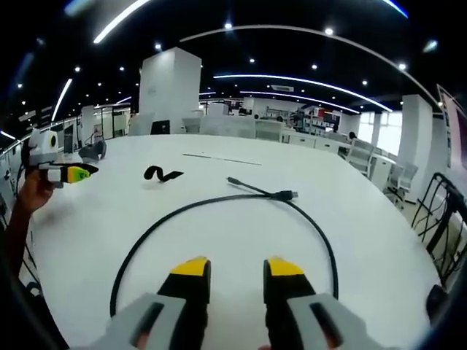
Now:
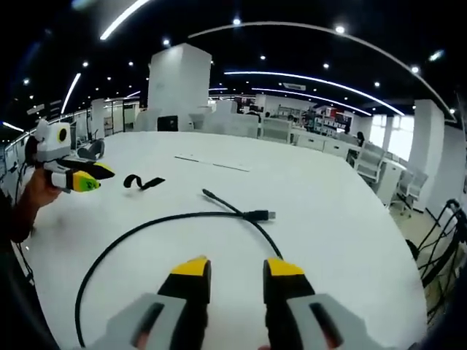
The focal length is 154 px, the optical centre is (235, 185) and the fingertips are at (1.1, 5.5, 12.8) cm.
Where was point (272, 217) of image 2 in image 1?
[295, 196]
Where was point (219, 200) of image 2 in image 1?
[245, 185]
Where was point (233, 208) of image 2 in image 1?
[261, 191]
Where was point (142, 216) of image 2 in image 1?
[167, 205]
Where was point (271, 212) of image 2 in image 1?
[294, 192]
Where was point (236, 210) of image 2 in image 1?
[264, 192]
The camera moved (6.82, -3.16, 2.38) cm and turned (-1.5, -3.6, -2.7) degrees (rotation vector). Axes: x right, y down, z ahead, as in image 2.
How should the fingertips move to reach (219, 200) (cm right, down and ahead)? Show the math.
Same point in image 1: (245, 185)
Lens distortion: small
Without the rotation = (245, 185) rotated by (1.5, 3.6, 2.7) degrees = (255, 182)
Shift in x = 255 - 219 = 36 px
Pixels from centre = 255 - 235 = 20 px
Depth = (focal length · move right - pixels from centre · move ahead) / shift = (154 · 6.82 - 20 · 2.38) / 36 = (1050.28 - 47.6) / 36 = 1002.68 / 36 = 27.9 cm
Right of the camera = (x - centre x) · depth / focal length = (219 - 235) · 27.9 / 154 = -2.9 cm
Down from the camera = (y - centre y) · depth / focal length = (200 - 185) · 27.9 / 154 = 2.7 cm
Offset = (right, down, depth) - fingertips = (-2.9, 2.7, 27.9) - (1.1, 5.5, 12.8) = (-4.0, -2.8, 15.1) cm
Would closing now pinch that exact spot? no
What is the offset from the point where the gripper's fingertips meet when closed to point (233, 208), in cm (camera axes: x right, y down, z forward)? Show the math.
Same point in image 1: (261, 191)
Lens distortion: small
Without the rotation = (261, 191) rotated by (1.5, 3.6, 2.7) degrees = (271, 188)
Shift in x = 271 - 233 = 38 px
Pixels from centre = 271 - 235 = 36 px
Depth = (focal length · move right - pixels from centre · move ahead) / shift = (154 · 6.82 - 36 · 2.38) / 38 = (1050.28 - 85.68) / 38 = 964.6 / 38 = 25.4 cm
Right of the camera = (x - centre x) · depth / focal length = (233 - 235) · 25.4 / 154 = -0.3 cm
Down from the camera = (y - centre y) · depth / focal length = (208 - 185) · 25.4 / 154 = 3.8 cm
Offset = (right, down, depth) - fingertips = (-0.3, 3.8, 25.4) - (1.1, 5.5, 12.8) = (-1.4, -1.7, 12.6) cm
Would closing now pinch that exact spot? no
